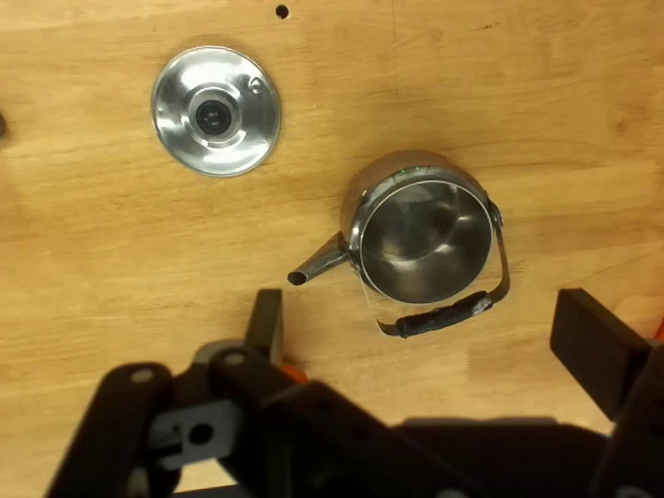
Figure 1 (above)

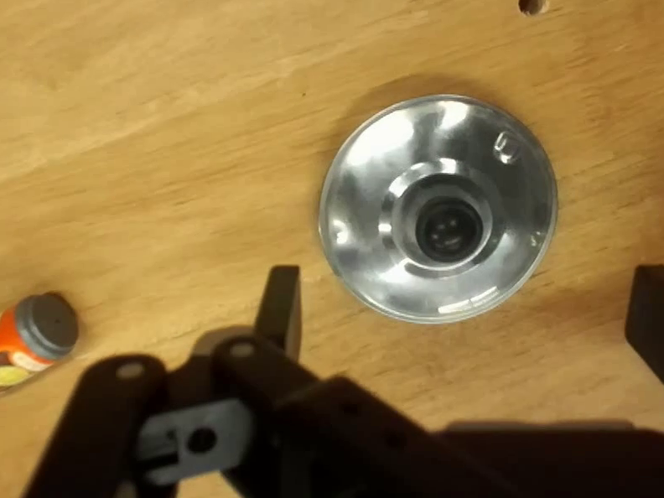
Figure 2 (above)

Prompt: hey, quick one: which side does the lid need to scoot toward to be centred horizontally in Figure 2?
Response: left

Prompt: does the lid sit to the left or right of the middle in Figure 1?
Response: left

